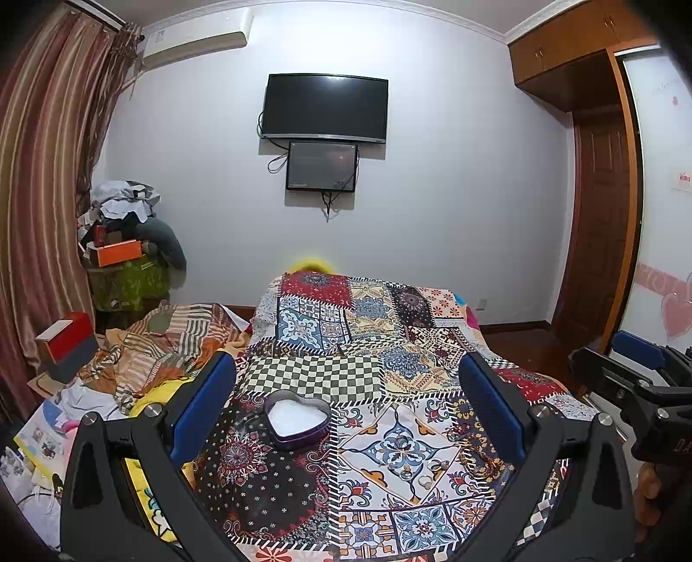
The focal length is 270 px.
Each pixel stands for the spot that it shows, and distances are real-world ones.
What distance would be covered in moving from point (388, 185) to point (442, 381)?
1.310 m

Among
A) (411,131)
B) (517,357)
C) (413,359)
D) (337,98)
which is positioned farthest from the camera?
(517,357)

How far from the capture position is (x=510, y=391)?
2.94 inches

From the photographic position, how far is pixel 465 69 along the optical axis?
1.317 meters

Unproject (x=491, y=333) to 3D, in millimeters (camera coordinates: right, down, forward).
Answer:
(1187, 449, 1930)

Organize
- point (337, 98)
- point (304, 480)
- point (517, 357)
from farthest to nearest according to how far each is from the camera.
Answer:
1. point (517, 357)
2. point (337, 98)
3. point (304, 480)

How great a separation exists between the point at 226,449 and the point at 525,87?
256.6 cm

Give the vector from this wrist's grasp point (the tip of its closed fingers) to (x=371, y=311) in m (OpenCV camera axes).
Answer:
(0.080, 0.074, 0.745)

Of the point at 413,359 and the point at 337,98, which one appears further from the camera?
the point at 337,98

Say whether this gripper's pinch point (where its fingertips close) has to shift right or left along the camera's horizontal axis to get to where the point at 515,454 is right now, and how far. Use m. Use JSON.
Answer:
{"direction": "right", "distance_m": 0.052}

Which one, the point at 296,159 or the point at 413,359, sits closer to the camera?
the point at 413,359

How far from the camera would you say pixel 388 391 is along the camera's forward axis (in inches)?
16.52

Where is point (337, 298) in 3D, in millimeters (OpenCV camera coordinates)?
(-34, 65, 883)

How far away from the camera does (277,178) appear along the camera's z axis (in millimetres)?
1465

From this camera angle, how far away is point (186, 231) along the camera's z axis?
58.35 inches

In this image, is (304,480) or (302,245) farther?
(302,245)

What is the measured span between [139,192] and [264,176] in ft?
2.580

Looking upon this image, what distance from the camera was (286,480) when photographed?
0.253 meters

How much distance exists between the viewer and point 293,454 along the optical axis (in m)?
0.300

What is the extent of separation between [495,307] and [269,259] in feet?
5.655

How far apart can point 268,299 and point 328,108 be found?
116.6cm

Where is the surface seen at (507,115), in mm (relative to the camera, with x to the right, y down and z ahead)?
(1196, -1213, 1434)

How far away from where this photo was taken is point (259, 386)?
41.5 cm

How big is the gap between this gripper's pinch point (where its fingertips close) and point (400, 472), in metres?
0.279

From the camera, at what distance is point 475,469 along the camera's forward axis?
0.276 meters

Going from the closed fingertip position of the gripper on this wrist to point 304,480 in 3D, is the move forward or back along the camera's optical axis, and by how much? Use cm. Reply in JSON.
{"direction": "forward", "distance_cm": 12.3}

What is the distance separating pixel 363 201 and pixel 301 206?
37.1 cm
